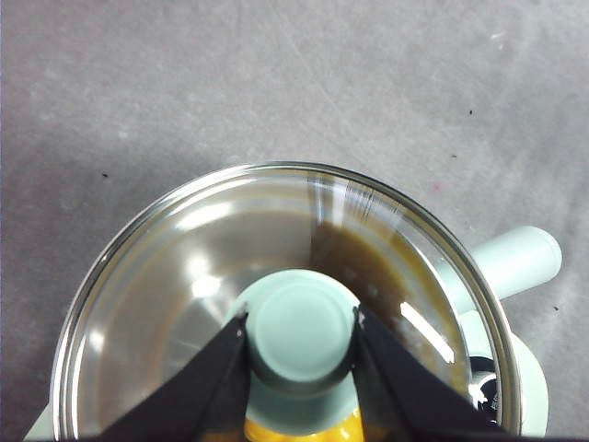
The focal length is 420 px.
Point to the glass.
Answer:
(184, 304)

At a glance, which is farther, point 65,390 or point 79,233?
point 79,233

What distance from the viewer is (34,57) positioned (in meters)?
0.356

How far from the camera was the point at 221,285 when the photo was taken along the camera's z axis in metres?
0.169

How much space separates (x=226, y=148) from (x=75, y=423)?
24.7 cm

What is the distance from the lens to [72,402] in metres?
0.139

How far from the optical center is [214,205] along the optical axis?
0.555 ft

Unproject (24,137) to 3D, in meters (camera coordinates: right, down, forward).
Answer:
(-0.218, -0.066, 0.330)

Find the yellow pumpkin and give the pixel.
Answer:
[346, 431]

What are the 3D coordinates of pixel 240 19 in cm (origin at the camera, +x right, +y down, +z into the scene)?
(-5.7, -19.1, 39.7)

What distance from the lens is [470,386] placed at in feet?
0.515

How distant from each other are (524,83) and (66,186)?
0.425 m

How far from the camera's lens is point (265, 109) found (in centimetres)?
36.7

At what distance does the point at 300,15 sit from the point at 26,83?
250 millimetres

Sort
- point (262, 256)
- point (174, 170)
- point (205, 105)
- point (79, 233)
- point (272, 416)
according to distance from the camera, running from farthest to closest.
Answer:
point (205, 105) → point (174, 170) → point (79, 233) → point (262, 256) → point (272, 416)

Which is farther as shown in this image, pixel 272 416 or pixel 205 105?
pixel 205 105

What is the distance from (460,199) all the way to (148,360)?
29.3 cm

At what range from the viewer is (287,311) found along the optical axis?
4.31 inches

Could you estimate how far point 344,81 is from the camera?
38.8 cm
